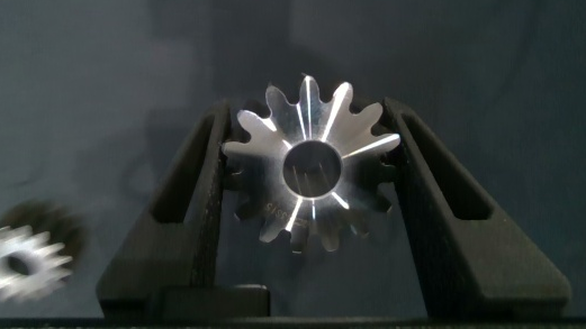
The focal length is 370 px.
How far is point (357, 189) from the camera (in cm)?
9.8
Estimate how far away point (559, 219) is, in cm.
22.3
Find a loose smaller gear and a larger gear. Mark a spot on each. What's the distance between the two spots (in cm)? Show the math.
Loose smaller gear: at (16, 261), depth: about 16.7 cm
Larger gear: at (312, 167), depth: about 10.0 cm
Gap across the image: about 13.8 cm
Depth gap = 16.7 - 10.0 = 6.7 cm
Distance = sqrt(gap across the image^2 + depth gap^2) = sqrt(13.8^2 + 6.7^2) = 15.3 cm
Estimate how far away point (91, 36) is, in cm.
15.9
